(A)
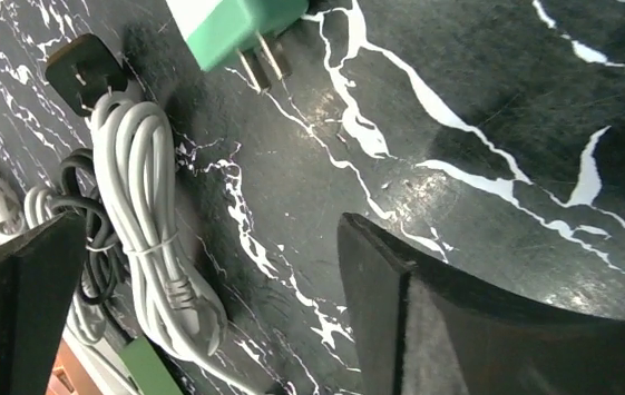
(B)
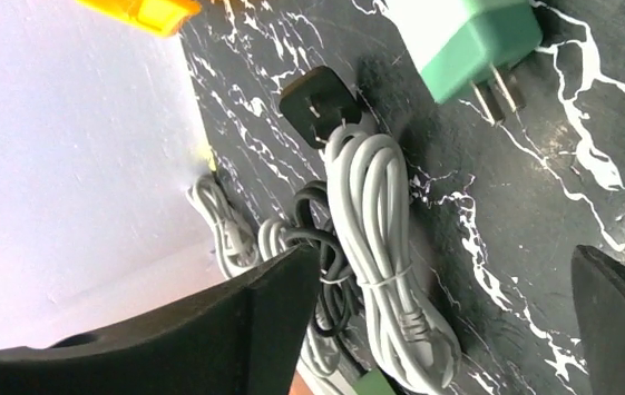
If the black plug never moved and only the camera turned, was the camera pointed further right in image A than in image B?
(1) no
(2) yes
2
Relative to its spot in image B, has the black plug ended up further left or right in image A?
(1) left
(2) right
1
